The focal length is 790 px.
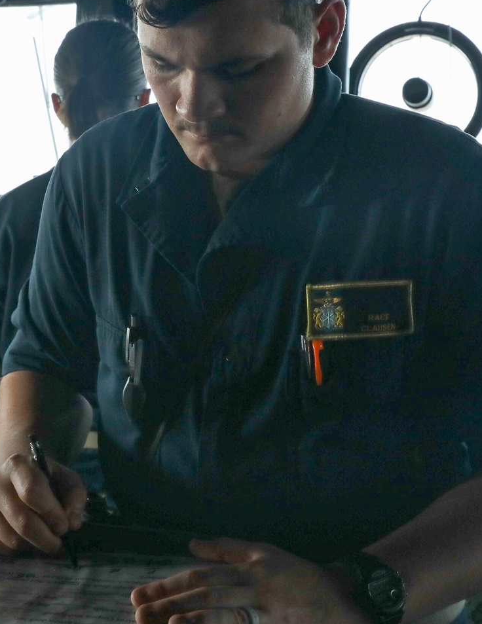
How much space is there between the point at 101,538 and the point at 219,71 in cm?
52

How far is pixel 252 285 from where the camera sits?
3.22 feet

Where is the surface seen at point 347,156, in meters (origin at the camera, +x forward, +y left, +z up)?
(1.00, -0.14, 0.20)

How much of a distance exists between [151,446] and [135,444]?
3 centimetres

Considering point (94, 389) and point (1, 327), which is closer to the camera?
point (94, 389)

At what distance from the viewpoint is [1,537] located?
2.68 ft

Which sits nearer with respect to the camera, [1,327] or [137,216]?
[137,216]

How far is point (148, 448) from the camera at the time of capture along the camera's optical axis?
39.3 inches

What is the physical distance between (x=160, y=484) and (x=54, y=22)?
8.57 ft

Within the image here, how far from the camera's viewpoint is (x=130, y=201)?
1046 mm

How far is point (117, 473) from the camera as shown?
3.43 ft

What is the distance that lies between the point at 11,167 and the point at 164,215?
2451 millimetres

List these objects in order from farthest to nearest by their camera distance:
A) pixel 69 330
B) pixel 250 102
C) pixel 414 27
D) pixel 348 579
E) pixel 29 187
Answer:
pixel 414 27, pixel 29 187, pixel 69 330, pixel 250 102, pixel 348 579

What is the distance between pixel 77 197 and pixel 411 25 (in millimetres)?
1717

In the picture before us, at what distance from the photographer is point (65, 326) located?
111 cm

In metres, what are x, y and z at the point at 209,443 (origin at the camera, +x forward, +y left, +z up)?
(0.94, 0.04, -0.15)

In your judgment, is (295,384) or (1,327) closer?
(295,384)

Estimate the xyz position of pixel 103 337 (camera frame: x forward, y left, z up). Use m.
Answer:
(1.07, 0.19, -0.03)

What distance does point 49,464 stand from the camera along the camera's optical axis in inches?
35.3

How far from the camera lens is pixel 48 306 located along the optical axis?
3.68 ft

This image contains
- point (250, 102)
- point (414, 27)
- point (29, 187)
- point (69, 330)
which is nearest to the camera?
point (250, 102)

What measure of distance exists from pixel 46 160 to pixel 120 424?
2400 mm

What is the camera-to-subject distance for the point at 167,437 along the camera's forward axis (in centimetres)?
98
